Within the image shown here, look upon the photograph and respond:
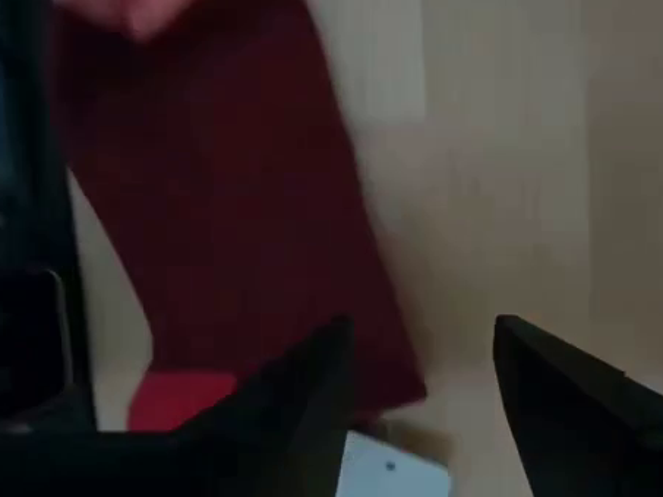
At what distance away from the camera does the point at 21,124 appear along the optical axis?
0.16m

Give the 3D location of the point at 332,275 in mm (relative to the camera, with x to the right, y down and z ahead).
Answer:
(1, 8, 139)

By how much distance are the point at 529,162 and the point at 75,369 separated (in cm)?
15.9

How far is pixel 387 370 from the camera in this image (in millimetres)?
138

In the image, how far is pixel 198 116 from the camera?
0.14m

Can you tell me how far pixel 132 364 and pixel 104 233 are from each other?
4.4 cm

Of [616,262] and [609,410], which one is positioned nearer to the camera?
[609,410]

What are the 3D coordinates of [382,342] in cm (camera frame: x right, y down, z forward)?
(1.5, 2.7, 13.8)

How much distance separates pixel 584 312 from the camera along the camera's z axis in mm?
125

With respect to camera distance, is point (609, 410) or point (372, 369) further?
point (372, 369)

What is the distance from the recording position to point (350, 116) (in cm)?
13.6

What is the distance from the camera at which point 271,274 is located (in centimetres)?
14.4

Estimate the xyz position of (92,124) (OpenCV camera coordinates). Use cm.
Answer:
(-7.2, -3.8, 15.2)

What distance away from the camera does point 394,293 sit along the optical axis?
0.447 feet

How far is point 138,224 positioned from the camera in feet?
0.51

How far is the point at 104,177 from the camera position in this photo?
15.5 centimetres

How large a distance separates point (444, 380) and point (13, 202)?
0.15m

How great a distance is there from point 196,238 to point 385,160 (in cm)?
6.2

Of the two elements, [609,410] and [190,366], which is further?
[190,366]

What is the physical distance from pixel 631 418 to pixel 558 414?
0.02 m

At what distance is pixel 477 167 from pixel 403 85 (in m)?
0.03
